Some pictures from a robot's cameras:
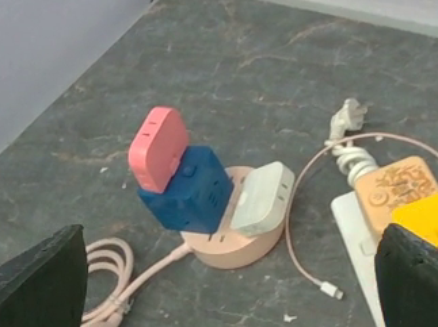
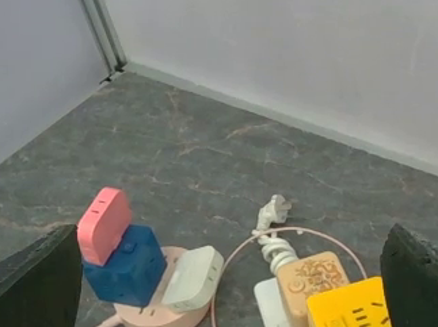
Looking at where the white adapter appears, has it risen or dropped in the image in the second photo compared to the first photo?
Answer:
dropped
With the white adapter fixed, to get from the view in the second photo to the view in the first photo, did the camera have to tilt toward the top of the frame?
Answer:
no
